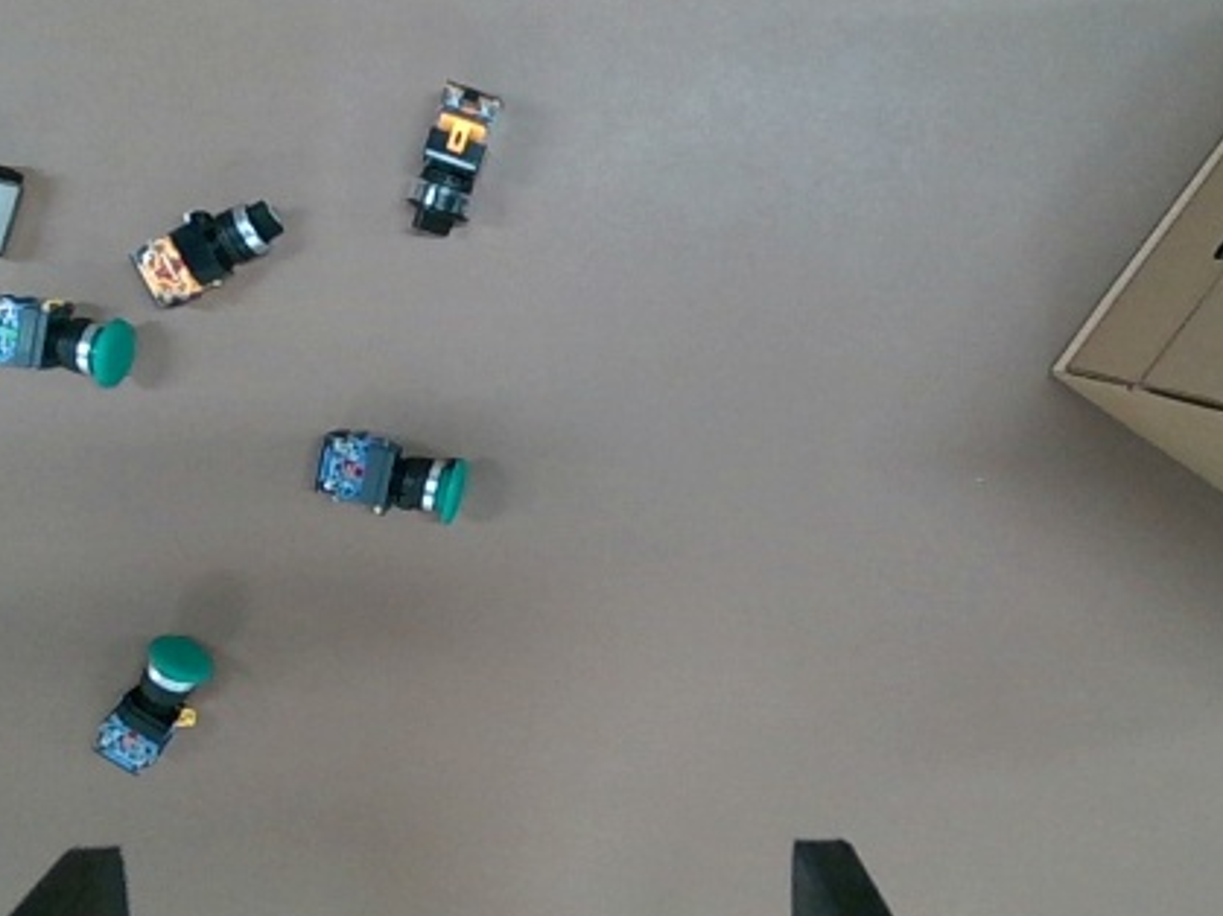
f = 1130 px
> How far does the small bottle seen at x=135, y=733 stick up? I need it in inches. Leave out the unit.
1.3
